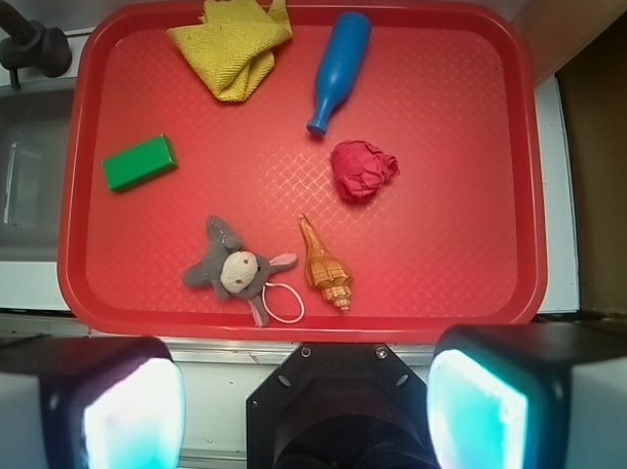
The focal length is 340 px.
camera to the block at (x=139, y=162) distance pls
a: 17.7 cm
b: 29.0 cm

b

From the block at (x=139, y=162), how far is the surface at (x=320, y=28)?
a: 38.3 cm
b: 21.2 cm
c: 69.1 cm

b

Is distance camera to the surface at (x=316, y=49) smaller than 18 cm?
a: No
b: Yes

a

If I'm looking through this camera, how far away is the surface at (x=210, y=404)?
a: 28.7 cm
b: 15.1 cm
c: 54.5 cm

a

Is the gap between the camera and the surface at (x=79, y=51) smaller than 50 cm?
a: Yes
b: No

a

